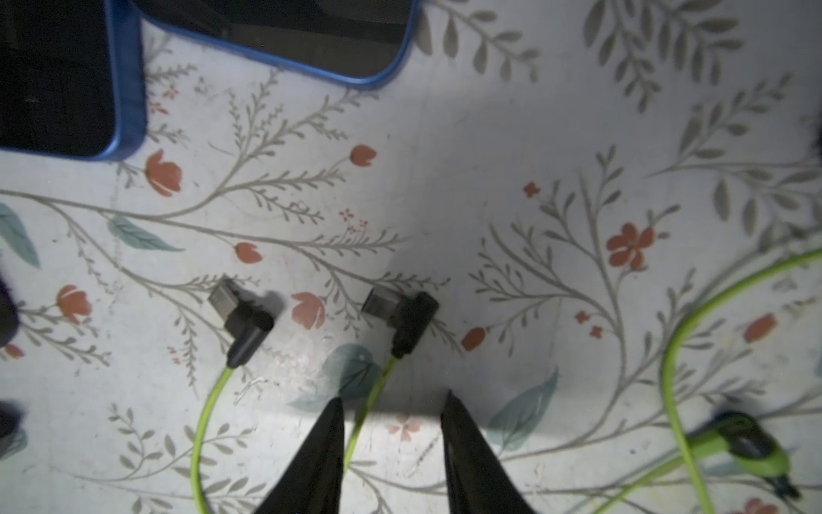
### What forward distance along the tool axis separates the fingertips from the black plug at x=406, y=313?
0.7 centimeters along the approach axis.

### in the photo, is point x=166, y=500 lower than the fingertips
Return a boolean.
True.

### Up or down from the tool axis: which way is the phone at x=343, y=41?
For pointing at the phone at x=343, y=41, the required vertical shift in the gripper's own frame is up.

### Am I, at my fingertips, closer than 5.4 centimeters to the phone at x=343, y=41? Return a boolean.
false

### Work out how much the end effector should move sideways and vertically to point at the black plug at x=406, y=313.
Adjust 0.2 centimeters to the right and 3.4 centimeters up.

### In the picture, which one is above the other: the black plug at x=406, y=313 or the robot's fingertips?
In the picture, the black plug at x=406, y=313 is above the robot's fingertips.

